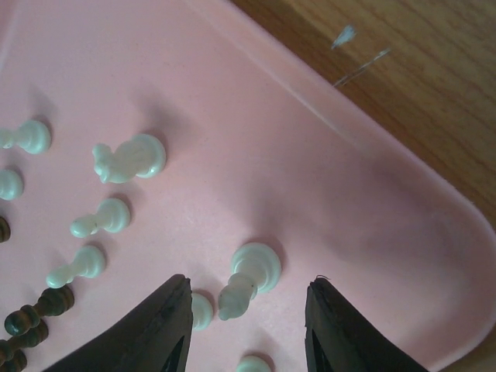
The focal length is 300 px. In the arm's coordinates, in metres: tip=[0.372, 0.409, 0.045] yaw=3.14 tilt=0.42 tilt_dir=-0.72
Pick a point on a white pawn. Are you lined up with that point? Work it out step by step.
White pawn: at (256, 263)
Going straight down, the gripper lands at: (251, 293)
Gap right in the image ≈ -0.004 m
Gap up in the image ≈ 0.002 m
Image right, in the arm's axes = (cos(yaw), sin(yaw)) = (cos(3.14), sin(3.14)) = (-1.000, 0.002)
Image up, in the arm's axes = (-sin(yaw), cos(yaw)) = (-0.002, -1.000)
Move = gap right × image right + gap up × image up = -0.004 × (-1.000, 0.002) + 0.002 × (-0.002, -1.000) = (0.004, -0.002) m
New position = tip + move = (0.372, 0.409) + (0.004, -0.002) = (0.376, 0.407) m
Length of the move = √(0.004² + (-0.002)²) = 0.004 m
Lined up (within 0.02 m)? 0.004 < 0.02, so yes
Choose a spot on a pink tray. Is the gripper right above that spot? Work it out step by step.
Pink tray: at (277, 163)
Going straight down, the gripper lands at: (251, 293)
Gap right in the image ≈ 0.001 m
Gap up in the image ≈ 0.039 m
Image right, in the arm's axes = (cos(yaw), sin(yaw)) = (cos(3.14), sin(3.14)) = (-1.000, 0.002)
Image up, in the arm's axes = (-sin(yaw), cos(yaw)) = (-0.002, -1.000)
Move = gap right × image right + gap up × image up = 0.001 × (-1.000, 0.002) + 0.039 × (-0.002, -1.000) = (-0.001, -0.039) m
New position = tip + move = (0.372, 0.409) + (-0.001, -0.039) = (0.371, 0.370) m
Length of the move = √((-0.001)² + (-0.039)²) = 0.039 m
Lined up (within 0.02 m)? 0.039 ≥ 0.02, so no
